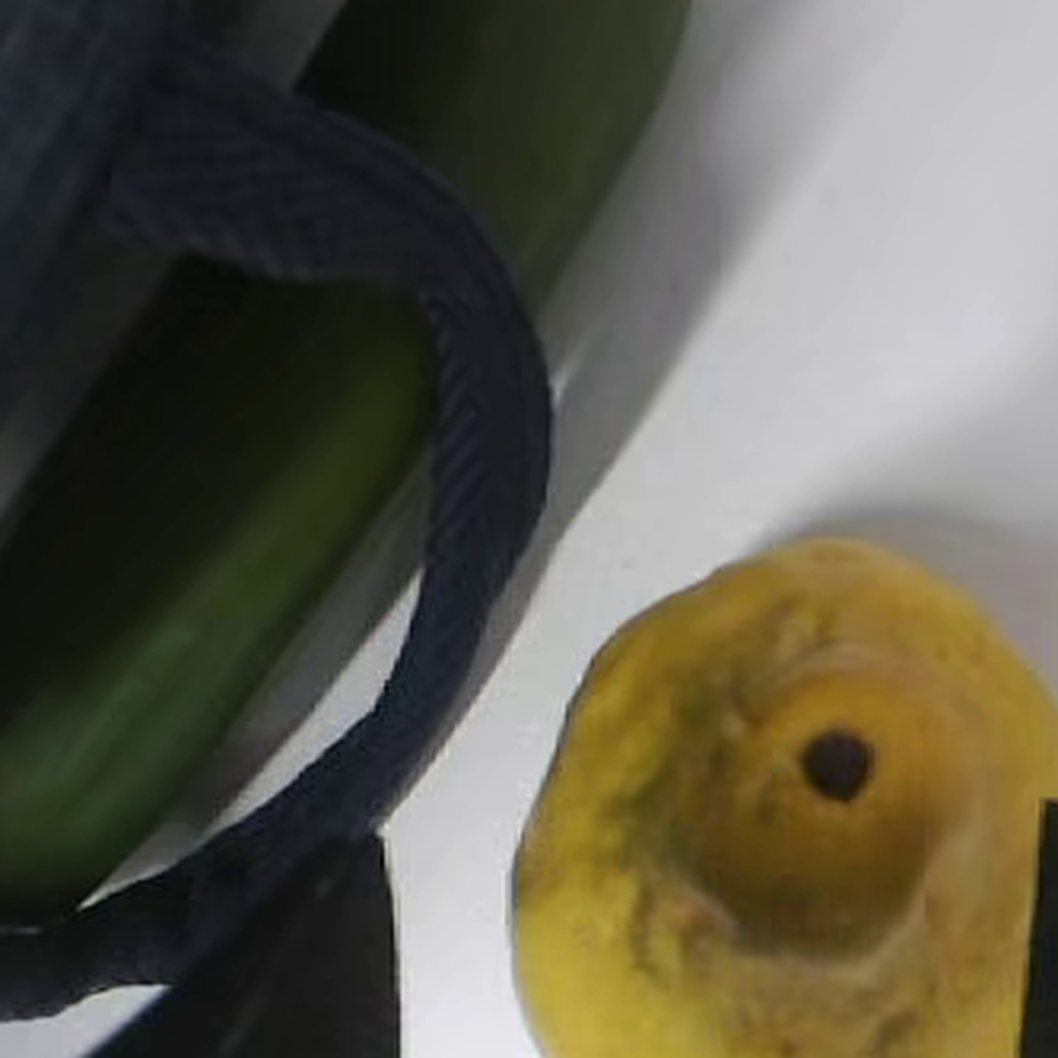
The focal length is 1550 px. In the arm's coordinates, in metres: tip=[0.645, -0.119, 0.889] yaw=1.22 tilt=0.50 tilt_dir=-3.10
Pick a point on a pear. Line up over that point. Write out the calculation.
Pear: at (789, 865)
Spot straight below the gripper: (772, 882)
Error right in the picture ~ 0.002 m
Error up in the picture ~ 0.002 m
Picture right, in the arm's axes = (cos(yaw), sin(yaw)) = (cos(1.22), sin(1.22)) = (0.344, 0.939)
Picture up, in the arm's axes = (-sin(yaw), cos(yaw)) = (-0.939, 0.344)
Move = error right * picture right + error up * picture up = 0.002 * (0.344, 0.939) + 0.002 * (-0.939, 0.344) = (-0.001, 0.003) m
Goal = tip + move = (0.645, -0.119) + (-0.001, 0.003) = (0.644, -0.116) m
Length of the move = sqrt((-0.001)**2 + 0.003**2) = 0.003 m
Lined up already (within 0.02 m)? 0.003 < 0.02, so yes
